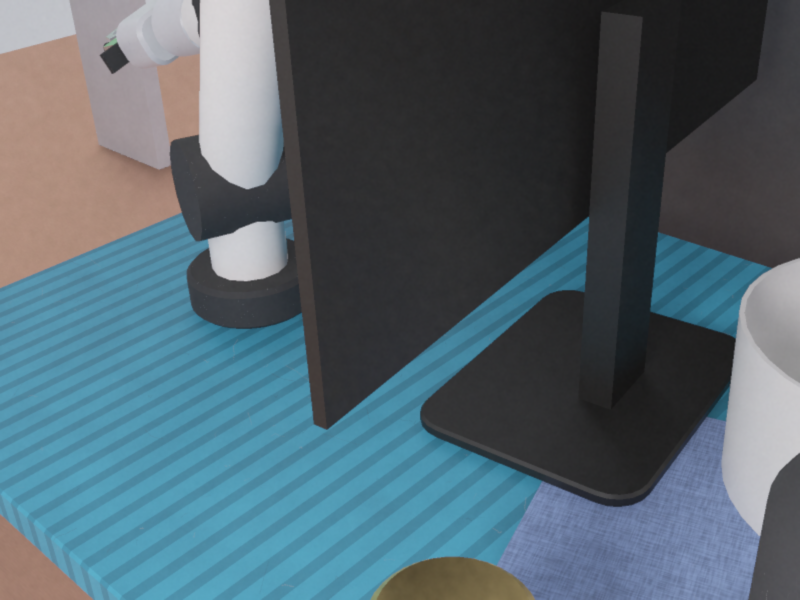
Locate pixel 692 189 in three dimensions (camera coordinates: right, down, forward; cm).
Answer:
(31.2, -11.8, 107.2)

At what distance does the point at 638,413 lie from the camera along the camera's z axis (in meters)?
0.688

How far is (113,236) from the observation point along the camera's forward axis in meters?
2.984

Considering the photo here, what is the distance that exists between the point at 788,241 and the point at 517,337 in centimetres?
39.8

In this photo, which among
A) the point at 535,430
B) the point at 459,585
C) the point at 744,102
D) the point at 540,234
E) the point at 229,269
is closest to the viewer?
the point at 459,585

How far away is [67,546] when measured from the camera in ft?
2.017

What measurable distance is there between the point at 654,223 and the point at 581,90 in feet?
0.413

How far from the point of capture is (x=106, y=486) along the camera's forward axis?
2.171 feet

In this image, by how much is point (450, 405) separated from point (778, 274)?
9.22 inches

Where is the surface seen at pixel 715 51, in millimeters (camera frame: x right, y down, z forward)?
(235, -185, 747)

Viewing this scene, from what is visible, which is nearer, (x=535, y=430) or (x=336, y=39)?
(x=336, y=39)

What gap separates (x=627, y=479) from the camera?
630 millimetres

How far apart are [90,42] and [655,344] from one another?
3037 mm

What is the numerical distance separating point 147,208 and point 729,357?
263.8 centimetres

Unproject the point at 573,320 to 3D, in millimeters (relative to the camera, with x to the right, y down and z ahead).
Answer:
(137, 16, 795)

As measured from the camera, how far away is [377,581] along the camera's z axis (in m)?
0.580

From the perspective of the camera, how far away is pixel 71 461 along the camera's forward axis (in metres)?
0.686

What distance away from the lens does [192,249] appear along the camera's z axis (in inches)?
37.52

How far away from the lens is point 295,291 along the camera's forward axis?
82.3 centimetres

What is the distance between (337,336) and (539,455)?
0.835 feet

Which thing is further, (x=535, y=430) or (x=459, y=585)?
(x=535, y=430)

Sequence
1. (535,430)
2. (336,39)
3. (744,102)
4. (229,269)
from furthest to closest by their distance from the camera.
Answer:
(744,102) > (229,269) > (535,430) > (336,39)
